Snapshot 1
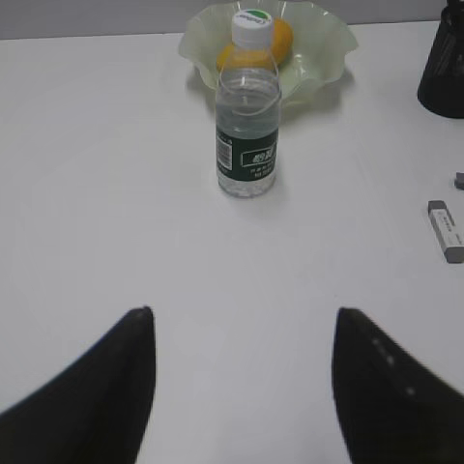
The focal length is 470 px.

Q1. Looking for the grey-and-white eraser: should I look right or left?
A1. Right

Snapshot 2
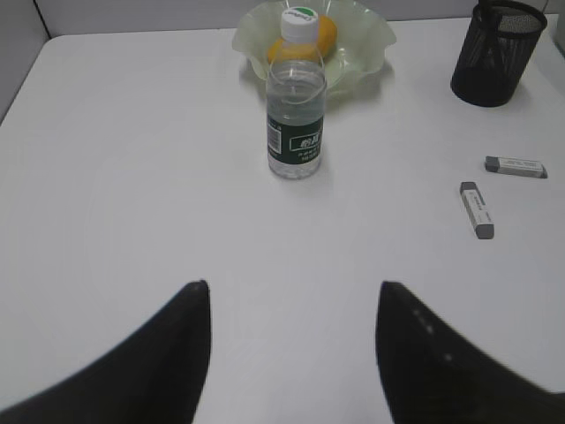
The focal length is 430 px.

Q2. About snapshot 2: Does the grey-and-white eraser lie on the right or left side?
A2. Right

